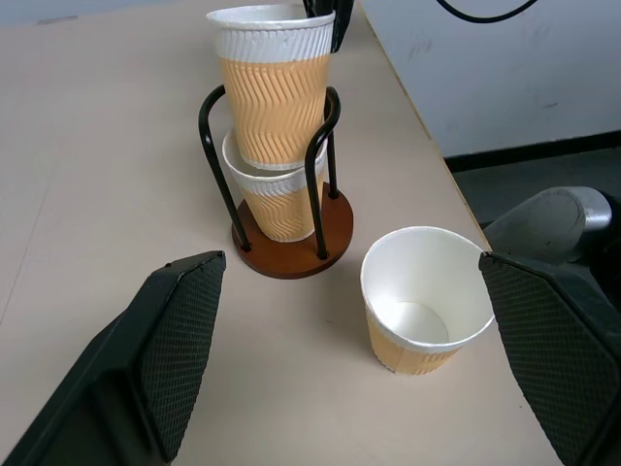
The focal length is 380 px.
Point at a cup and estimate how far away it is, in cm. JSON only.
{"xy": [273, 49], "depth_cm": 18.4}
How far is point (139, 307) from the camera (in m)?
0.069
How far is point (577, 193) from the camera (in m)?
0.426
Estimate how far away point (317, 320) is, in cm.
28.2
